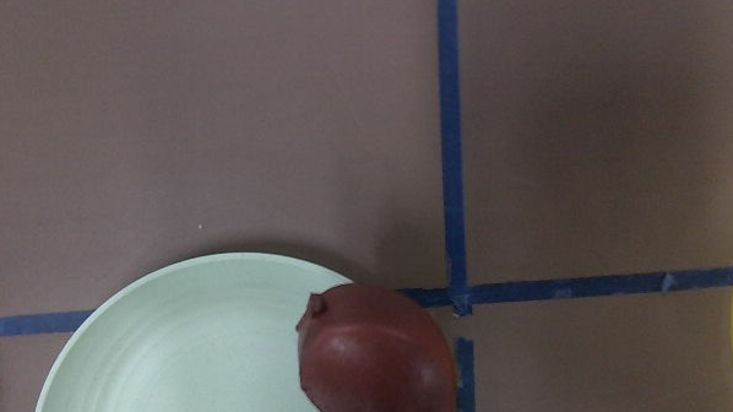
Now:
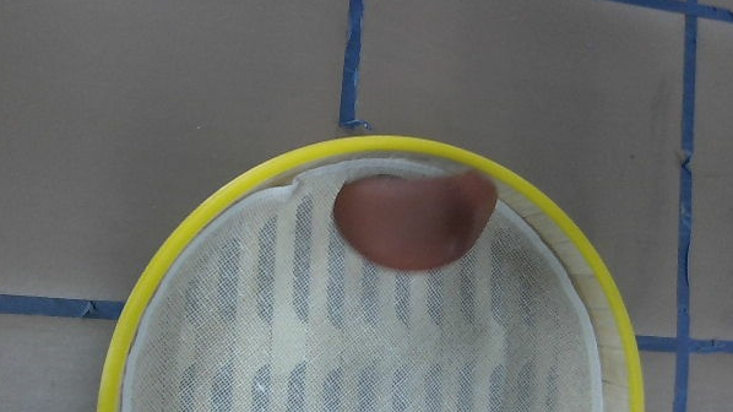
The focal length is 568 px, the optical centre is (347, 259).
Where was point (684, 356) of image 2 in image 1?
out of view
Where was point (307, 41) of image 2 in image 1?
out of view
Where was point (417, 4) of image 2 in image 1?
out of view
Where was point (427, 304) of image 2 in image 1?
out of view
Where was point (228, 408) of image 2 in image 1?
out of view
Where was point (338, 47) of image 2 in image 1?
out of view
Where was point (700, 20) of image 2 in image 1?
out of view
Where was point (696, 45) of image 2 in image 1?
out of view
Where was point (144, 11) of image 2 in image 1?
out of view
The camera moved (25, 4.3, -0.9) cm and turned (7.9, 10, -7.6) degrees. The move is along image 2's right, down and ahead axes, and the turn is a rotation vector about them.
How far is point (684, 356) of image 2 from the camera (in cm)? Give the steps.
Same point in image 1: out of view, so can't triangulate
Depth by eye ≈ 38.4 cm
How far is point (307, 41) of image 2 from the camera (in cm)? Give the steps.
Same point in image 1: out of view, so can't triangulate
Depth by eye ≈ 34.8 cm
